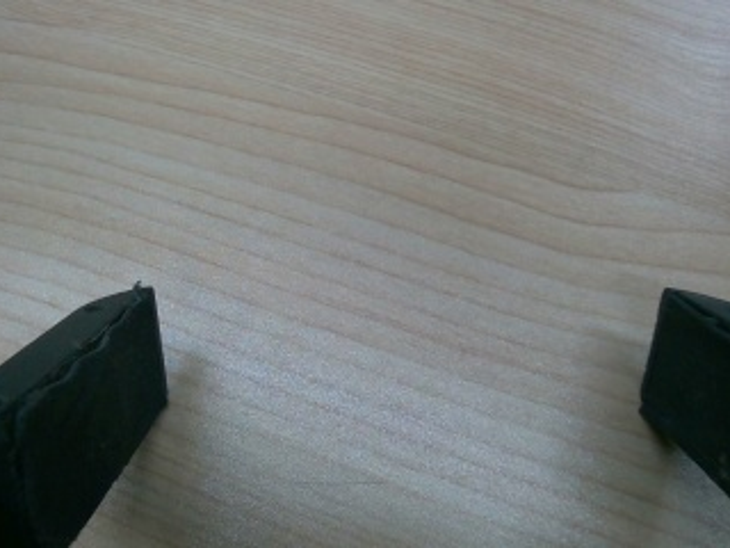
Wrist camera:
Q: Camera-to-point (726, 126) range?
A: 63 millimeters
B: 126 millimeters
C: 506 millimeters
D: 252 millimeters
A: B
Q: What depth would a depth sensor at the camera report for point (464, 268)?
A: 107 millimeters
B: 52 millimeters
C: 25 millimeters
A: A
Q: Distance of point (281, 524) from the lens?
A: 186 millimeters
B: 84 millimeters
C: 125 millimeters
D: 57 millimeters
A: B
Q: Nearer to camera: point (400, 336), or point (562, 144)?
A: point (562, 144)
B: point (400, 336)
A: B
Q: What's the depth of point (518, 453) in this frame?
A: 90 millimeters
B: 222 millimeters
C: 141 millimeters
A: A
